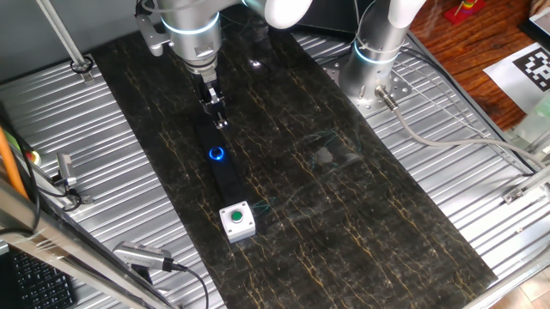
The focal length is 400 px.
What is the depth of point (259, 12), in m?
0.642
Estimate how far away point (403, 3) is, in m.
0.885
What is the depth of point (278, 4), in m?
0.613
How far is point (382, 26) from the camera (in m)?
0.972
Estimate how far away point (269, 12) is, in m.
0.625
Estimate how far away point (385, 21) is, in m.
0.957
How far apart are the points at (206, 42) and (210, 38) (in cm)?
1.0
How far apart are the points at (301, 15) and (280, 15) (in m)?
0.053
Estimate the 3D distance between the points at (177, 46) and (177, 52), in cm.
2.1
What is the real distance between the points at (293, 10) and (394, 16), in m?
0.395
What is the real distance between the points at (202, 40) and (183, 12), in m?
0.072
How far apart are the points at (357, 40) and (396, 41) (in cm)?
11.1
